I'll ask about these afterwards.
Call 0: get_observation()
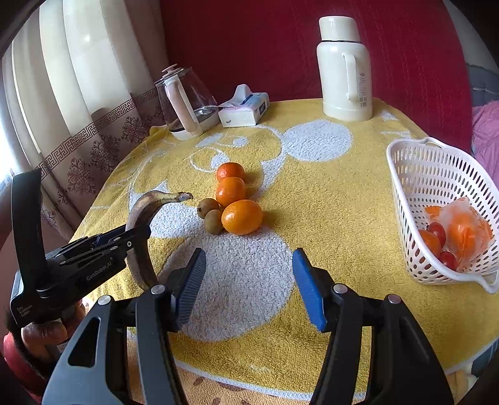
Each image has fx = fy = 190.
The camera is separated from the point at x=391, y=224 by 167 mm.
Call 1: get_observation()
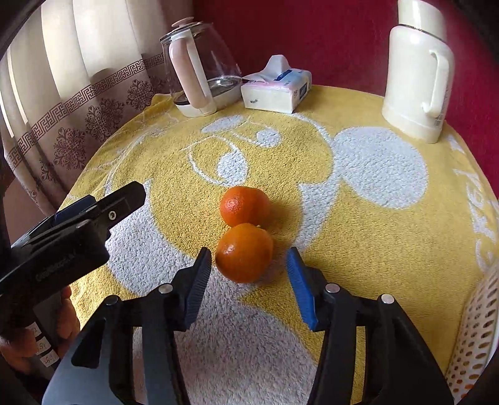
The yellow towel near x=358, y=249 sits 129 mm from the camera.
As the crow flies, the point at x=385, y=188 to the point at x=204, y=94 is 287 mm.
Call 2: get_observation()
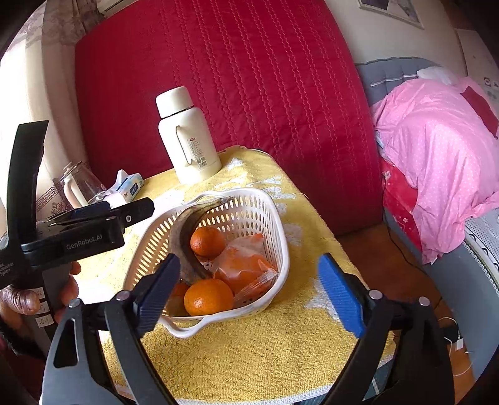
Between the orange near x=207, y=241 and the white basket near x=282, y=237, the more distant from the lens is the orange.
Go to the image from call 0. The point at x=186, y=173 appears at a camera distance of 345 mm.
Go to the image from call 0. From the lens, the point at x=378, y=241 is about 160 mm away.
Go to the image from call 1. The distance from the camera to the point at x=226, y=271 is 118 mm.
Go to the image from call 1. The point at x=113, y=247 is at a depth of 173 mm.
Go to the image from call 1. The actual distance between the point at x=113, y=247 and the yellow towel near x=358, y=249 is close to 241 mm.
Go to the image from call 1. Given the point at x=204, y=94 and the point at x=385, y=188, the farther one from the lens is the point at x=204, y=94.
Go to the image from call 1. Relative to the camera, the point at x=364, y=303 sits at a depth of 68 mm.
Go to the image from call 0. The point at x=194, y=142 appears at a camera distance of 434 mm.
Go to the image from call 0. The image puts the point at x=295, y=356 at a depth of 110 mm.
